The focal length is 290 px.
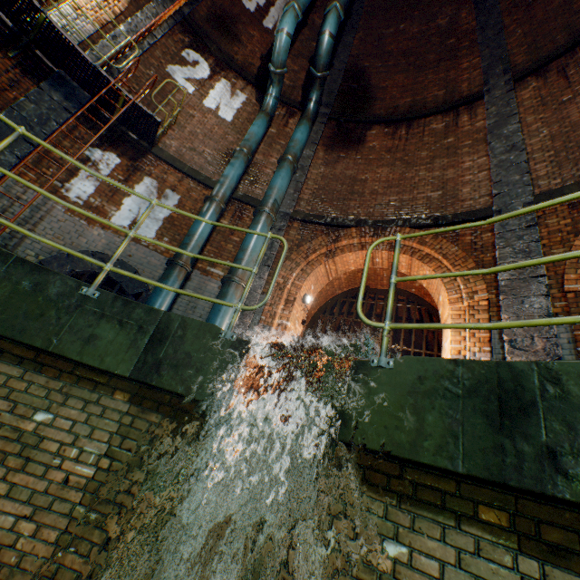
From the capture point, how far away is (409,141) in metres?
9.19

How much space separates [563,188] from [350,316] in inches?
283

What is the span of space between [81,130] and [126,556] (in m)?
7.97

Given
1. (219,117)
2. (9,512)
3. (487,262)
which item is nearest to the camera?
(9,512)

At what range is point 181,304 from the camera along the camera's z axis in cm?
655

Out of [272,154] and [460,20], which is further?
[460,20]

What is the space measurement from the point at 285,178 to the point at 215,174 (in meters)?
2.04

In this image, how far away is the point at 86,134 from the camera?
263 inches

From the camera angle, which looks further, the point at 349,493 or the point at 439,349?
the point at 439,349

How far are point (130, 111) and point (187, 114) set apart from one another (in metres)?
2.14

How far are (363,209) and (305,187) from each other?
76.3 inches

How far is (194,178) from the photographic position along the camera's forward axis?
25.8ft

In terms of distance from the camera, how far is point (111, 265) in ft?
9.86

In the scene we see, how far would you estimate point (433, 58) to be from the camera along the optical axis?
10.5m

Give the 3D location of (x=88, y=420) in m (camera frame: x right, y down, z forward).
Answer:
(-1.88, 1.21, 2.70)

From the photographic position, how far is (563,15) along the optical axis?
26.2 feet

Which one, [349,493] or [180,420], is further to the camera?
[180,420]

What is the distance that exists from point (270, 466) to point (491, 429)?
1.68 meters

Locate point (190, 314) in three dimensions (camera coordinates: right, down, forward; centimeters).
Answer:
(-222, 56, 650)

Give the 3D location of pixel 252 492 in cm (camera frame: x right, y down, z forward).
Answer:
(-31, 166, 237)

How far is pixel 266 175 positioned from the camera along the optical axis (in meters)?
8.83

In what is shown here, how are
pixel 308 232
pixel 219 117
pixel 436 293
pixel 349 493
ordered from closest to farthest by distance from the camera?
1. pixel 349 493
2. pixel 436 293
3. pixel 308 232
4. pixel 219 117

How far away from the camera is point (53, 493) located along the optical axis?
7.97 feet
